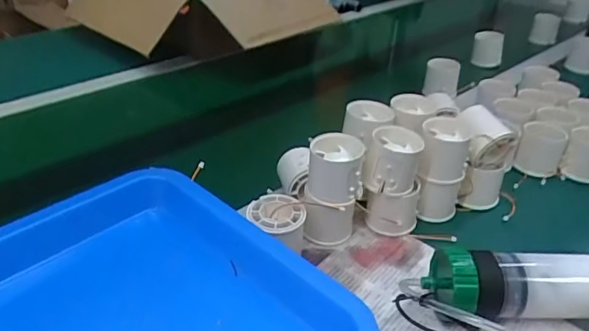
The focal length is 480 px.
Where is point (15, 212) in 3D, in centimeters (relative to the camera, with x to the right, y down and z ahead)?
(-34.5, 5.8, 59.3)

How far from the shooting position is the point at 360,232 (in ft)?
1.657

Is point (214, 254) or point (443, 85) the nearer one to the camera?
point (214, 254)

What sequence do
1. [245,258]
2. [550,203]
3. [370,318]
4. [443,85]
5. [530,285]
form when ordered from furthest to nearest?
[443,85]
[550,203]
[530,285]
[245,258]
[370,318]

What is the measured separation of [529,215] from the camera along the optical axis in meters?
0.561

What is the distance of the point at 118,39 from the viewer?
2.924 feet

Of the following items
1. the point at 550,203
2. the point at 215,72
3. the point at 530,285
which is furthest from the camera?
the point at 215,72

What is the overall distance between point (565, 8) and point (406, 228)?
3.555 feet

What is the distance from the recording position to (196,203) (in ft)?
1.290

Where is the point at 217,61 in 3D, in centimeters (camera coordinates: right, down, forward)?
(-14.3, -19.4, 89.2)

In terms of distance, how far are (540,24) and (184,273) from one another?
1.071m

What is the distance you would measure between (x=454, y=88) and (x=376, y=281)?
1.679ft

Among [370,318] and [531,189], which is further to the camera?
[531,189]

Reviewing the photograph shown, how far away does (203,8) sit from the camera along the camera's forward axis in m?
0.835

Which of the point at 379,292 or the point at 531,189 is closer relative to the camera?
the point at 379,292

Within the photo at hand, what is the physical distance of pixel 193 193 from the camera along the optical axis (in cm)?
40.3

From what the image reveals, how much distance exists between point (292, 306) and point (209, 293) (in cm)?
7.4

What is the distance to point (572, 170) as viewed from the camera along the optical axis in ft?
1.984

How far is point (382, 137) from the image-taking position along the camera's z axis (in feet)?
1.592

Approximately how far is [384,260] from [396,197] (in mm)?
63

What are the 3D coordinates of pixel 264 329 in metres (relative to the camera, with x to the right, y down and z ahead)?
(-0.021, 0.116, 0.340)

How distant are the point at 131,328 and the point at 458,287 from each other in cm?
25.7

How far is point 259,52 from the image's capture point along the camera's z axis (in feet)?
3.022
